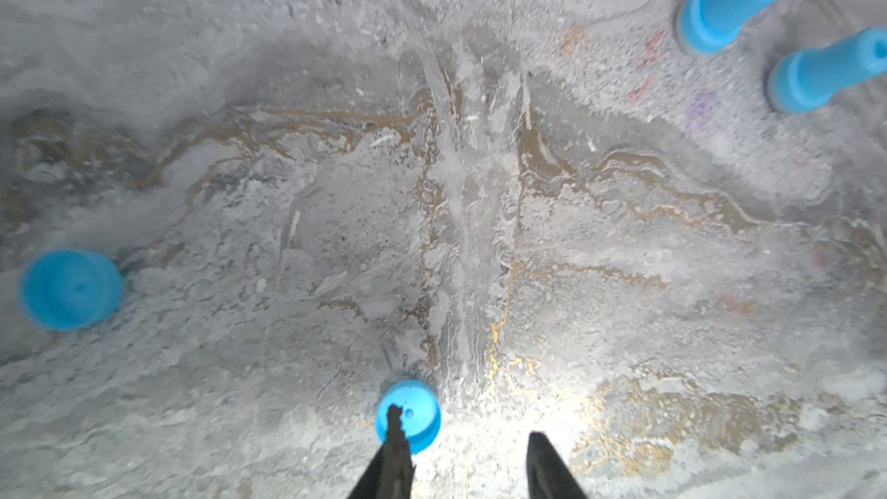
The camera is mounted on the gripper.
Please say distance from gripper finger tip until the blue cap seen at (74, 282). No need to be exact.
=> 6 inches
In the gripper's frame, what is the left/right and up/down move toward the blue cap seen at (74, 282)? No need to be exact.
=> 5 inches left, 1 inch up
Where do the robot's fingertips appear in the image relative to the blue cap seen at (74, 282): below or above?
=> below
